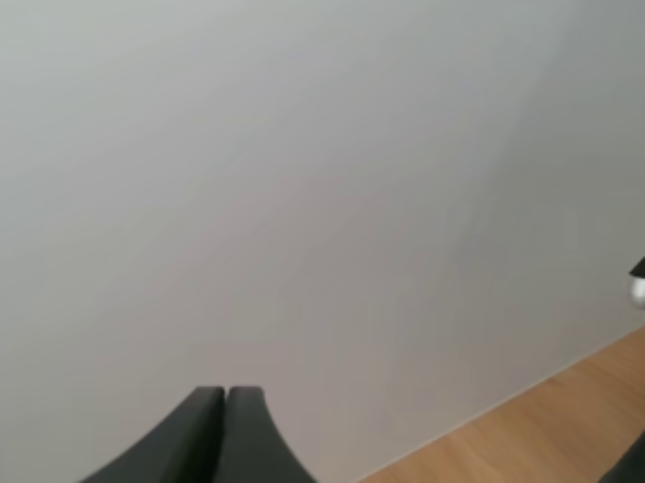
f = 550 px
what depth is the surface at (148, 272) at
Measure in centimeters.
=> 52.1 cm
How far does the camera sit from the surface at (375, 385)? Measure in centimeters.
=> 60.8 cm
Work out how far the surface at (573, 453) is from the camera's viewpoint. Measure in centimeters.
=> 53.7 cm
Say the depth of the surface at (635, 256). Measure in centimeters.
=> 62.4 cm
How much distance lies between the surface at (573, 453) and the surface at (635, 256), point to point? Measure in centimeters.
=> 23.1 cm
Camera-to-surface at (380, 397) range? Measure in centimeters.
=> 61.3 cm
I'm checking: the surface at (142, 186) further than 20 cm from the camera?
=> yes
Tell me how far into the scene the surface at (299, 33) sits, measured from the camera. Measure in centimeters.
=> 48.7 cm
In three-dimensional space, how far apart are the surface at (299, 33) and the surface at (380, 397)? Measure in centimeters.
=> 38.6 cm
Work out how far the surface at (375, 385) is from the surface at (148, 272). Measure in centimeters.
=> 27.5 cm
